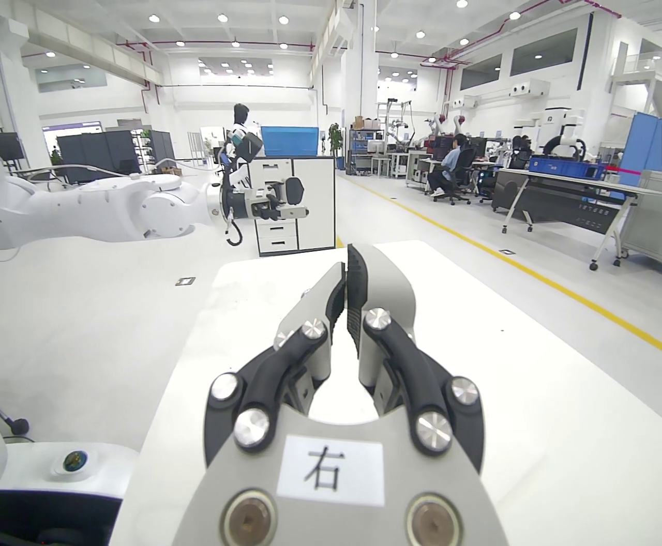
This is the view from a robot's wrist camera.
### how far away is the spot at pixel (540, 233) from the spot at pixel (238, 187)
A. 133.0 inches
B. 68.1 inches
A

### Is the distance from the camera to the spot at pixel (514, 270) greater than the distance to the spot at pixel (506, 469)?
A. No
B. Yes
B

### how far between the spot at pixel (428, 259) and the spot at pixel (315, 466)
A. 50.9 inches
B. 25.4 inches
B

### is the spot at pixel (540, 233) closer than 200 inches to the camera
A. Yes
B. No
A

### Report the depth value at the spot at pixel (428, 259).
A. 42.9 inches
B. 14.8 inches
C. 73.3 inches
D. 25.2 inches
D

